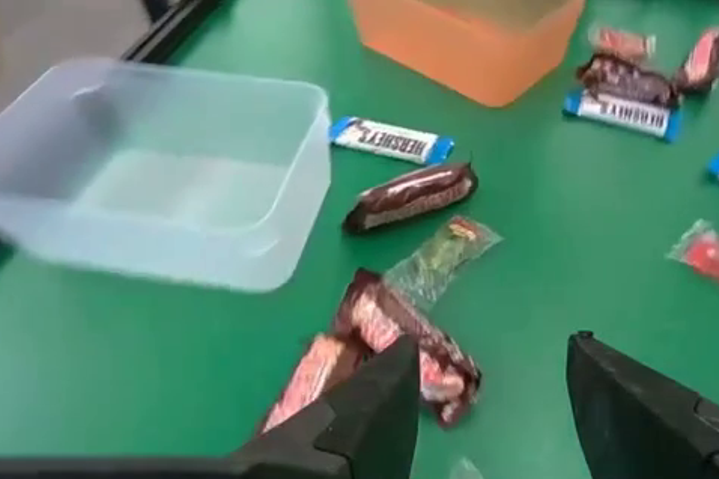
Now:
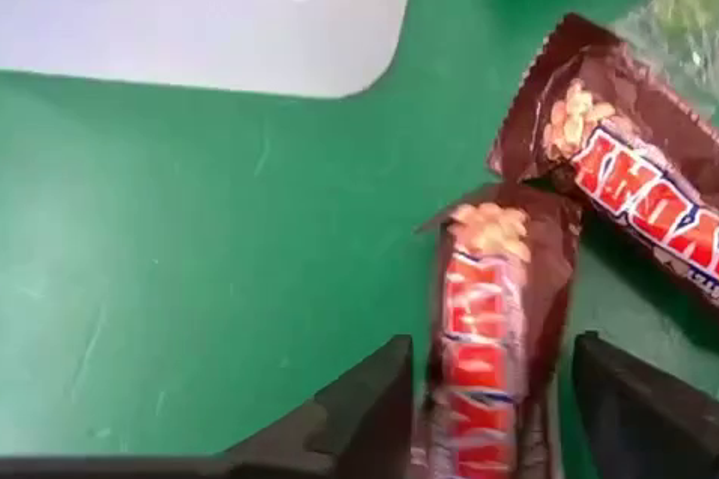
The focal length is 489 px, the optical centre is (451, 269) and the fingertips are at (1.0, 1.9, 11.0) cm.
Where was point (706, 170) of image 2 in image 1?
[411, 331]
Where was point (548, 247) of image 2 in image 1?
[346, 359]
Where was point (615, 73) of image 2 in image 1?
[379, 292]
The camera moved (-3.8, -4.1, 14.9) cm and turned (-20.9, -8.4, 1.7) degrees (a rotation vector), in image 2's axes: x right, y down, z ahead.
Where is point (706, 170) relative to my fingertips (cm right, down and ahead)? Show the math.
Match in image 1: (411, 331)
Lens distortion: small
Without the rotation = (411, 331) rotated by (20.9, 8.4, -1.7) degrees = (483, 150)
Disparity in x = 483 − 706 = -223 px
Pixels from centre = 483 − 451 = 32 px
Depth = (focal length × move right − pixels from centre × move ahead) ÷ disparity = (489 × (-3.8) − 32 × 14.9) ÷ (-223) = (-1858.2 − 476.8) ÷ (-223) = -2335 ÷ (-223) = 10.5 cm
Right of the camera = (x − centre x) × depth ÷ focal length = (706 − 451) × 10.5 ÷ 489 = 5.5 cm
Down from the camera = (y − centre y) × depth ÷ focal length = (170 − 269) × 10.5 ÷ 489 = -2.1 cm
Offset = (right, down, depth) − fingertips = (5.5, -2.1, 10.5) − (1.0, 1.9, 11.0) = (4.5, -4.0, -0.5) cm
Would closing now pinch that exact spot? no
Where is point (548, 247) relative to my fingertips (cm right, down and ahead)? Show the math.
Match in image 1: (346, 359)
Lens distortion: small
Without the rotation = (346, 359) rotated by (20.9, 8.4, -1.7) degrees = (420, 180)
Disparity in x = 420 − 548 = -128 px
Pixels from centre = 420 − 451 = -31 px
Depth = (focal length × move right − pixels from centre × move ahead) ÷ disparity = (489 × (-3.8) − (-31) × 14.9) ÷ (-128) = (-1858.2 − (-461.9)) ÷ (-128) = -1396.3 ÷ (-128) = 10.9 cm
Right of the camera = (x − centre x) × depth ÷ focal length = (548 − 451) × 10.9 ÷ 489 = 2.2 cm
Down from the camera = (y − centre y) × depth ÷ focal length = (247 − 269) × 10.9 ÷ 489 = -0.5 cm
Offset = (right, down, depth) − fingertips = (2.2, -0.5, 10.9) − (1.0, 1.9, 11.0) = (1.2, -2.4, -0.1) cm
Would closing now pinch that exact spot? no
